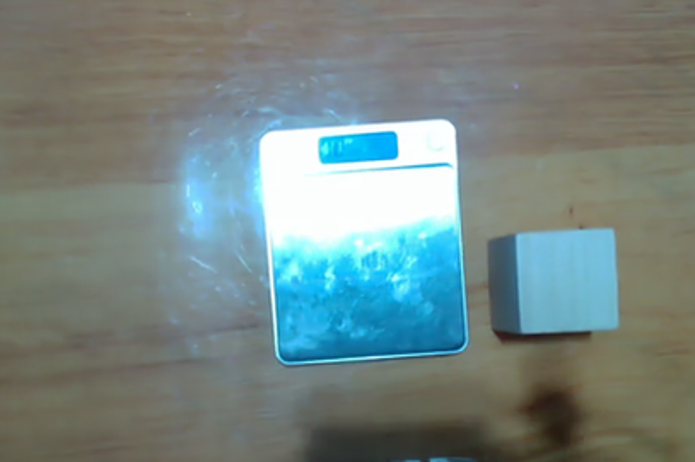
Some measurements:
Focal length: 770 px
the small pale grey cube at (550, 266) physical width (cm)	6.2
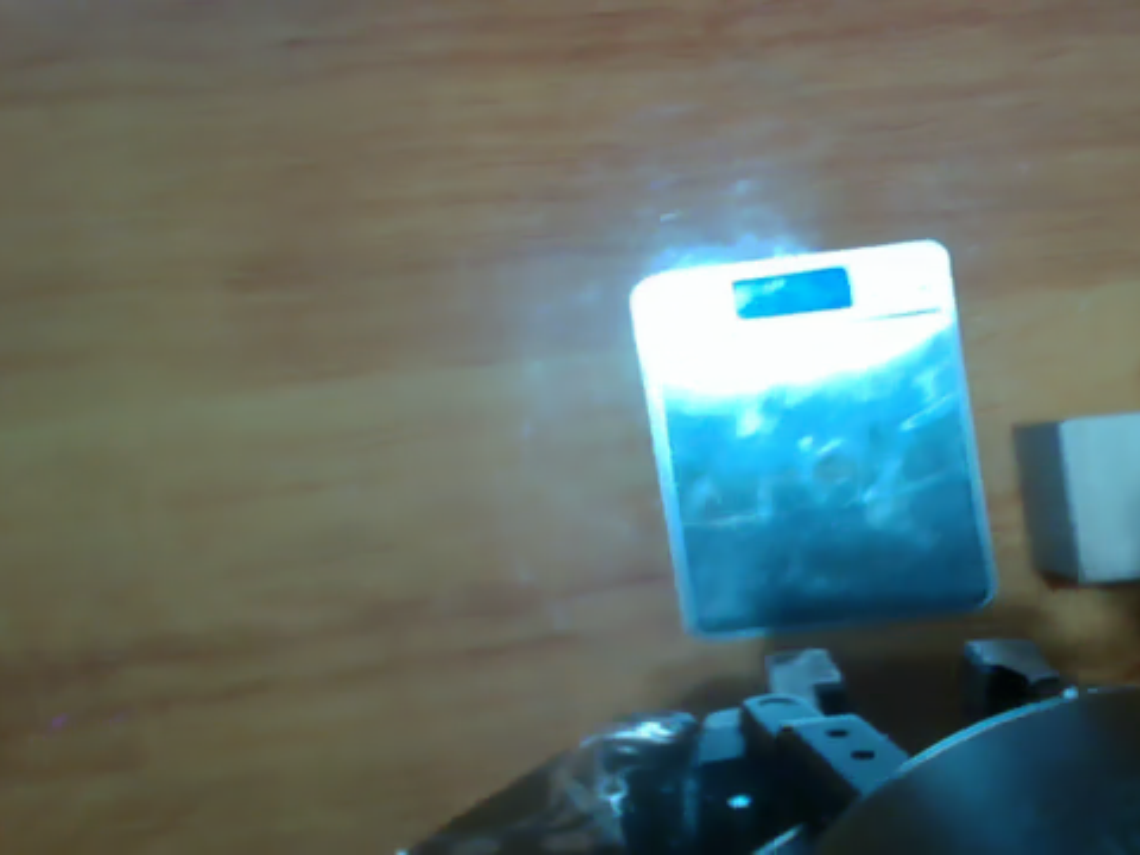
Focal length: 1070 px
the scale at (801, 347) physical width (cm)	10.5
